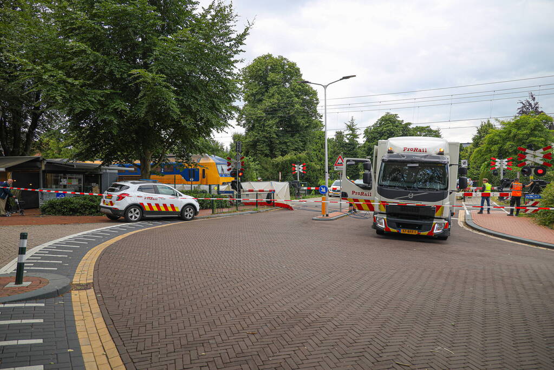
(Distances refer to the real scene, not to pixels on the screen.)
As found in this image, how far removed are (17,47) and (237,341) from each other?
19319 mm

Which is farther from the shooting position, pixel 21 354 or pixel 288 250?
pixel 288 250

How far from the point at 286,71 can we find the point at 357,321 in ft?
124

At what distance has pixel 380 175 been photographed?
35.7ft

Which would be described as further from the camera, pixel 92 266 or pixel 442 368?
pixel 92 266

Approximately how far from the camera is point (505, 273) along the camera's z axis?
22.6 ft

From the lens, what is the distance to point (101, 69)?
15969 millimetres

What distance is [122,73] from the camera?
630 inches

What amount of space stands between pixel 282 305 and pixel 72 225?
10.8 m

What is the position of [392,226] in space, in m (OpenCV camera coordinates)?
(3.37, 1.20, 10.74)

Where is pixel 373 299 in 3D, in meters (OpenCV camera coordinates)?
(1.35, 1.60, 5.14)

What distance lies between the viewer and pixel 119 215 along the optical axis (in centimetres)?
1397

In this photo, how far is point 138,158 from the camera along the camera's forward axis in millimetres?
19906

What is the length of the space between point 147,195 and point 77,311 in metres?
10.3

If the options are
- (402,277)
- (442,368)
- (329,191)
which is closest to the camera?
(442,368)

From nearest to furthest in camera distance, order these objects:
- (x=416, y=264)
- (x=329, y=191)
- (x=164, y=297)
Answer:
(x=164, y=297)
(x=416, y=264)
(x=329, y=191)

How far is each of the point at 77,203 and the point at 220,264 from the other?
11.2 metres

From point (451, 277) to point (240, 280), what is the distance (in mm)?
3719

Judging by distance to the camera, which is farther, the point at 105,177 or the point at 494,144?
the point at 494,144

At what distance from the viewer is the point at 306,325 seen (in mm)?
4203

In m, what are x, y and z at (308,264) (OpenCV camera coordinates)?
(0.63, 1.57, 7.28)

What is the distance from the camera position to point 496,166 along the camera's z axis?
2880cm

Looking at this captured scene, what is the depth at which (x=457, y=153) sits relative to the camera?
36.9 feet
